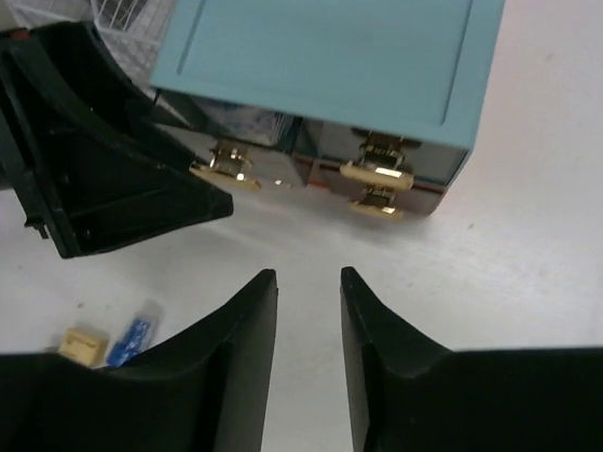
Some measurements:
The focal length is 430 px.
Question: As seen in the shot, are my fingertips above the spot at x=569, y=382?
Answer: Yes

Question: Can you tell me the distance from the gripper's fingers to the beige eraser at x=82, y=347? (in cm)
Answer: Approx. 27.6 centimetres

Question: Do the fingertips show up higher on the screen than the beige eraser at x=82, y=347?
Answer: Yes

